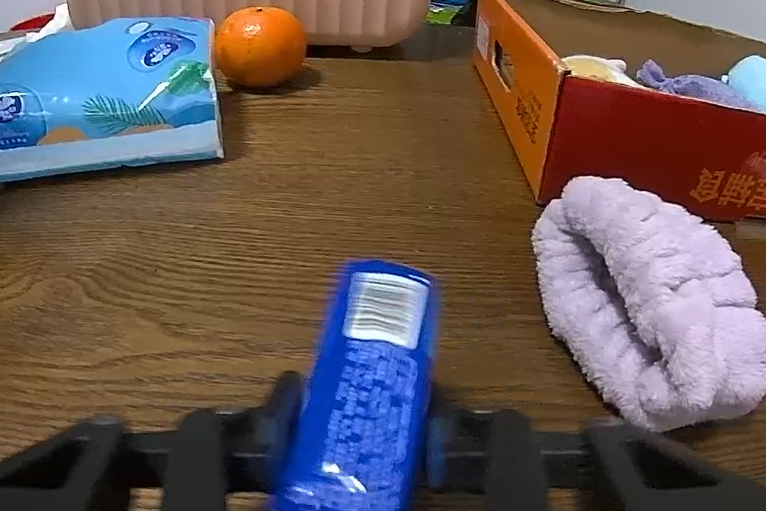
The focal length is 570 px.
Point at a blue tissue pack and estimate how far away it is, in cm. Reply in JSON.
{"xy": [353, 458], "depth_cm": 10.0}
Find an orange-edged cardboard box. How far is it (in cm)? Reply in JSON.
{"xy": [731, 164], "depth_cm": 24.8}
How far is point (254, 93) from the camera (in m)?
0.37
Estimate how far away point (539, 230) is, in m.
0.21
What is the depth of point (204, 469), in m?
0.08
